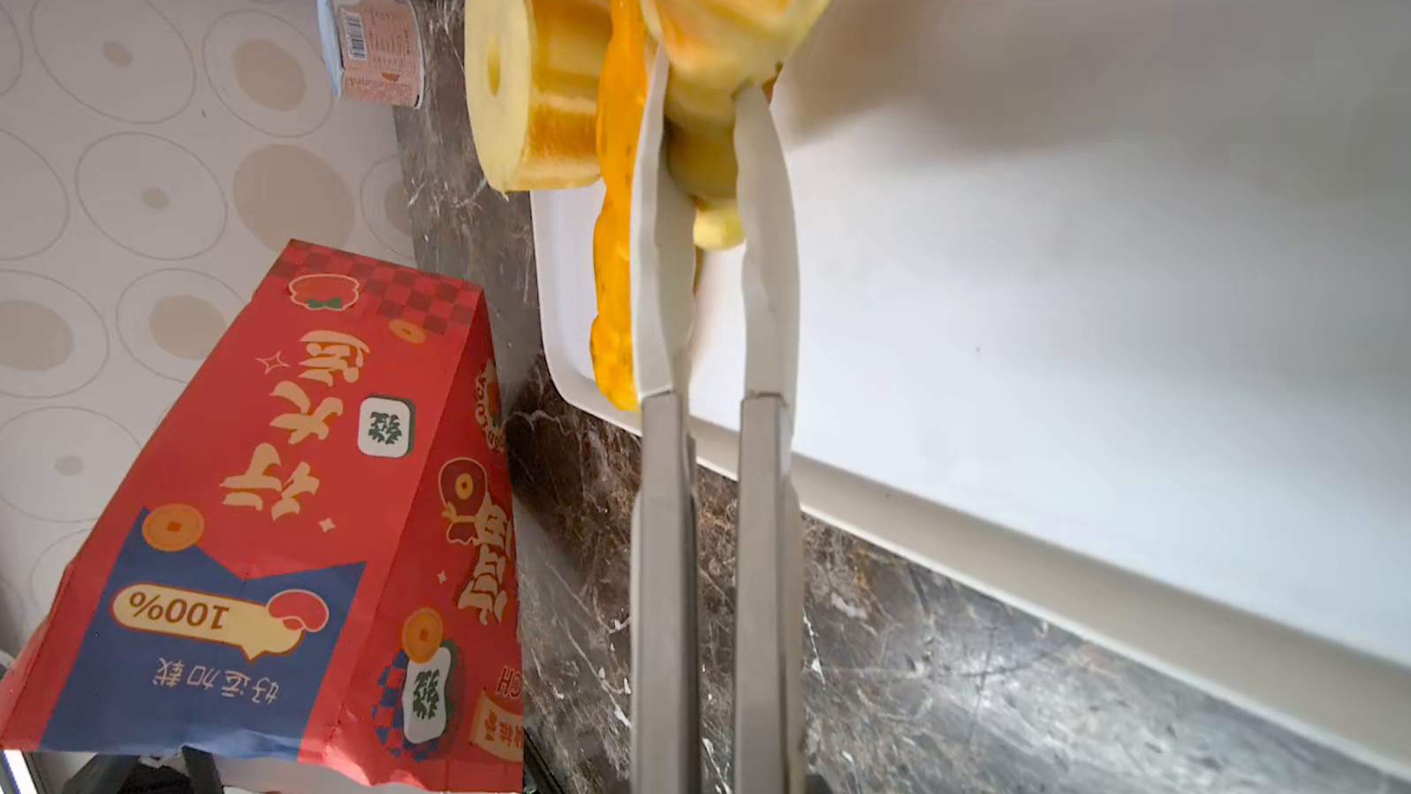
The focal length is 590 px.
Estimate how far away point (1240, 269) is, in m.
0.104
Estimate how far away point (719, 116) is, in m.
0.111
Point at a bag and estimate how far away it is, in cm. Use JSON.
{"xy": [282, 611], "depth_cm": 28.1}
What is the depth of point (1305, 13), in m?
0.093
